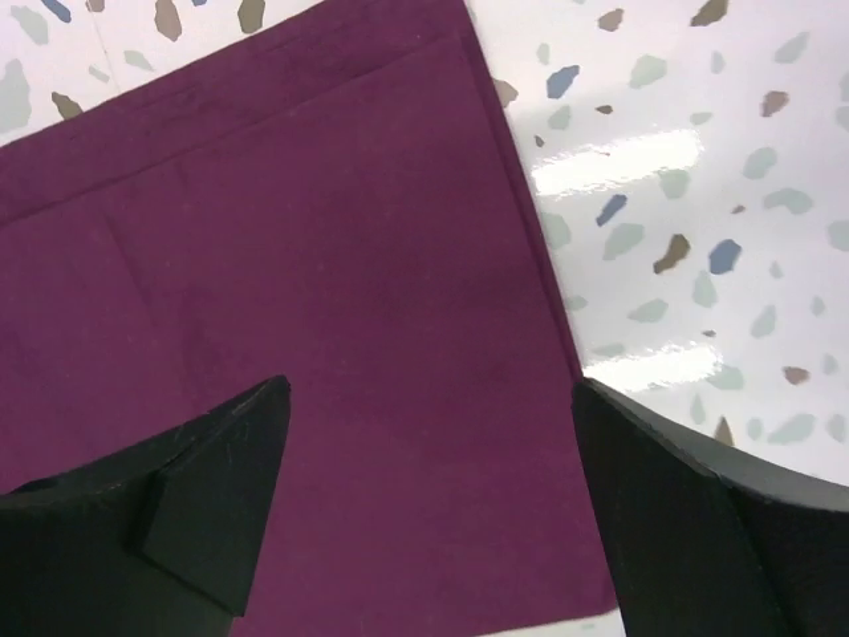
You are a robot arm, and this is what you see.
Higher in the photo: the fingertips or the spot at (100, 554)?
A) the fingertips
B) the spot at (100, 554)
A

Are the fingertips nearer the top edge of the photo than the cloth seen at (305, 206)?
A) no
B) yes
A

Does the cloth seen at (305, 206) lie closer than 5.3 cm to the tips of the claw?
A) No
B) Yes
A

